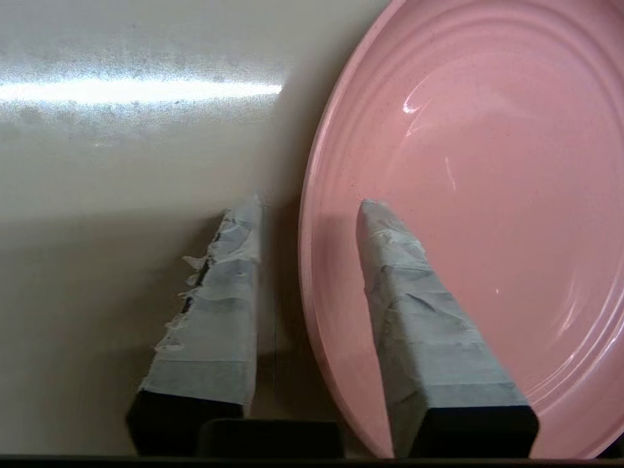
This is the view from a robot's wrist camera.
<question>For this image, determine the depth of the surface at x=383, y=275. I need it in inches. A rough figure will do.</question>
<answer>4 in</answer>
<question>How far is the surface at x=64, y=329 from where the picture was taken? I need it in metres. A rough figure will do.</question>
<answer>0.12 m</answer>
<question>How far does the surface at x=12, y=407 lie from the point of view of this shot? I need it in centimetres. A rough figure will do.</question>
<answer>11 cm</answer>
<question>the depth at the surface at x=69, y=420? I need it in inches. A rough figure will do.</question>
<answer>5 in</answer>
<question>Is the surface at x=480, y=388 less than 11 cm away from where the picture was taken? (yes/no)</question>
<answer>Yes</answer>
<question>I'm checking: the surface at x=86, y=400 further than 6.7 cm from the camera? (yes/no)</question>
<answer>Yes</answer>
